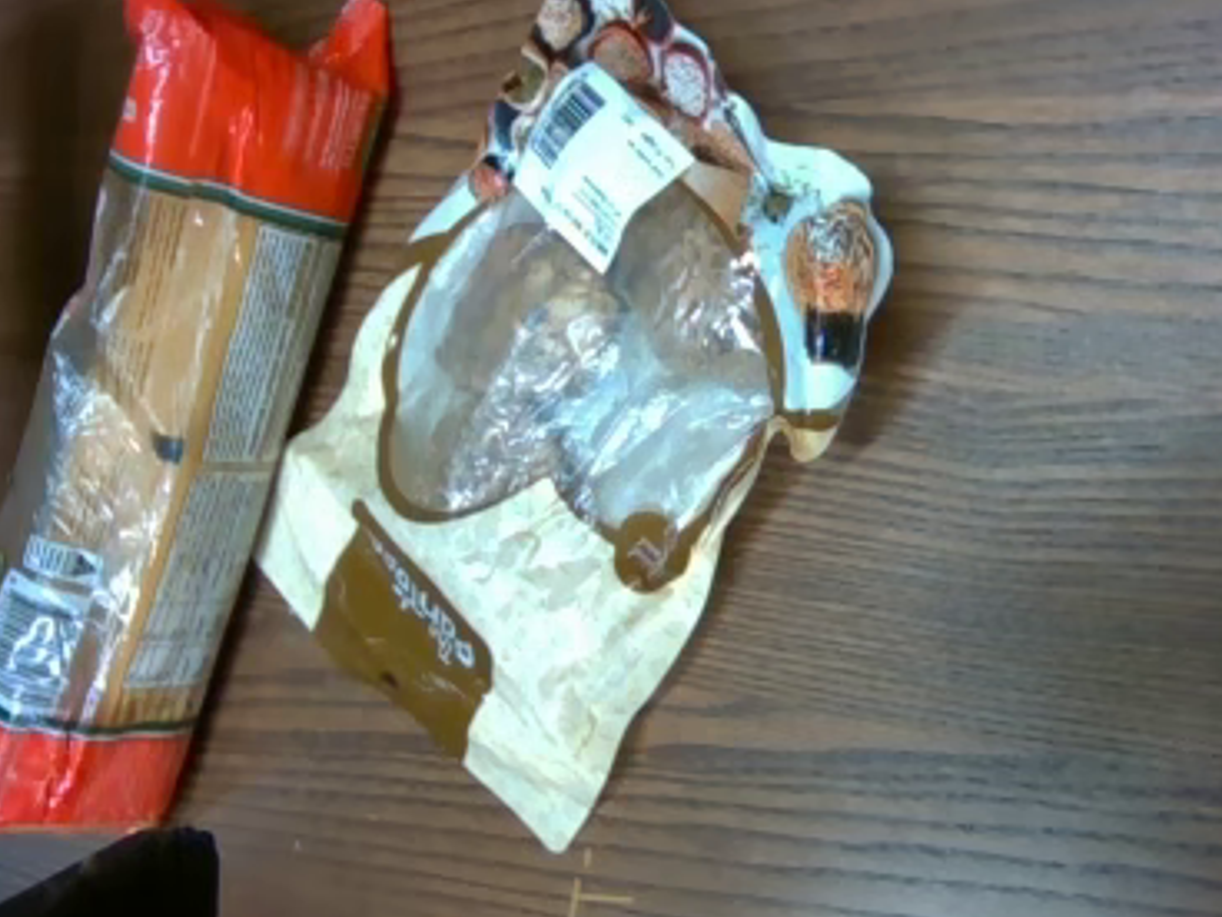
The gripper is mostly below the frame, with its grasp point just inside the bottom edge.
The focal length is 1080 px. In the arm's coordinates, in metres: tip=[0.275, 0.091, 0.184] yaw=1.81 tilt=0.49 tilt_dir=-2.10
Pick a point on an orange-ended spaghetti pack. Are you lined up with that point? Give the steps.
Orange-ended spaghetti pack: at (250, 117)
Spot straight below the gripper: (1004, 567)
Gap right in the image ~ -0.203 m
Gap up in the image ~ 0.122 m
Image right, in the arm's axes = (cos(yaw), sin(yaw)) = (cos(1.81), sin(1.81)) = (-0.237, 0.972)
Image up, in the arm's axes = (-sin(yaw), cos(yaw)) = (-0.972, -0.237)
Move = gap right * image right + gap up * image up = -0.203 * (-0.237, 0.972) + 0.122 * (-0.972, -0.237) = (-0.070, -0.226) m
Goal = tip + move = (0.275, 0.091) + (-0.070, -0.226) = (0.205, -0.135) m
Distance to move = sqrt((-0.070)**2 + (-0.226)**2) = 0.237 m
Lined up (within 0.02 m)? 0.237 >= 0.02, so no
